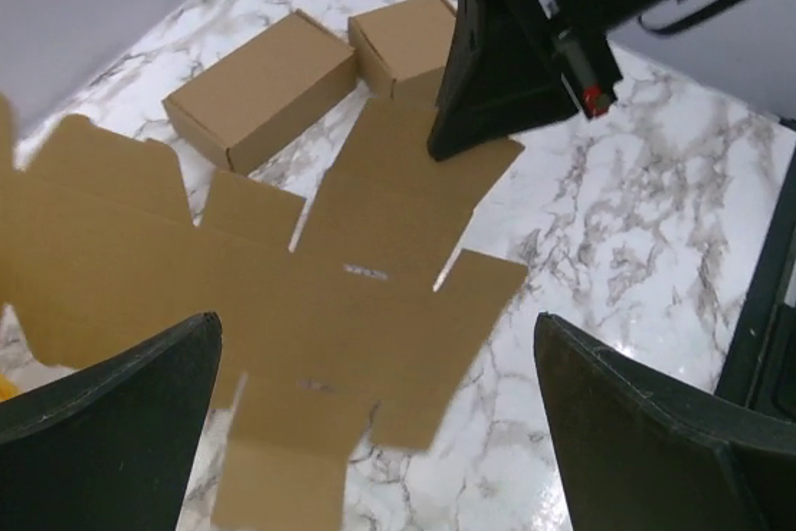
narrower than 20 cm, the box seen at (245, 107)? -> yep
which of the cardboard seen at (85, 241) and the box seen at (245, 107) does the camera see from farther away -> When the cardboard seen at (85, 241) and the box seen at (245, 107) are compared by camera distance, the farther is the box.
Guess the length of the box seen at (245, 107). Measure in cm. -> Measured end to end, the box seen at (245, 107) is approximately 18.8 cm.
